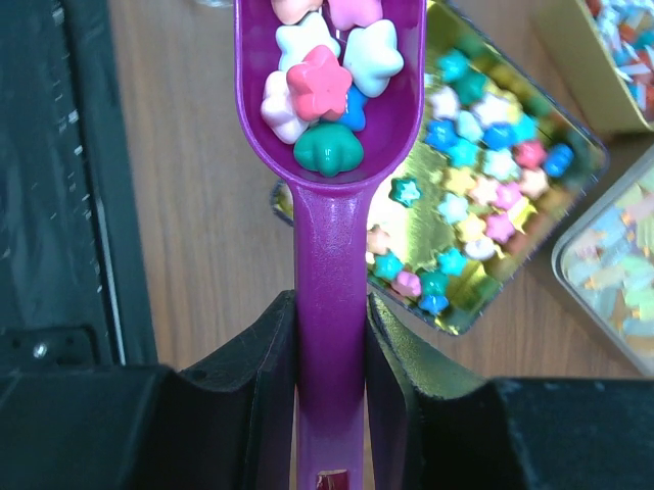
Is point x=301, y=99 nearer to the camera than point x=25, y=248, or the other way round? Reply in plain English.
In the depth comparison of point x=25, y=248 and point x=301, y=99, the closer one is point x=301, y=99.

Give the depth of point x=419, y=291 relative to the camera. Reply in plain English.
The camera is separated from point x=419, y=291 by 31.5 cm.

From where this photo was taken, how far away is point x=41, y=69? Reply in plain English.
Seen from the camera, point x=41, y=69 lies at a depth of 27.7 cm.

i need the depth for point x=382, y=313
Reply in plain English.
The camera sees point x=382, y=313 at a depth of 12.0 cm.

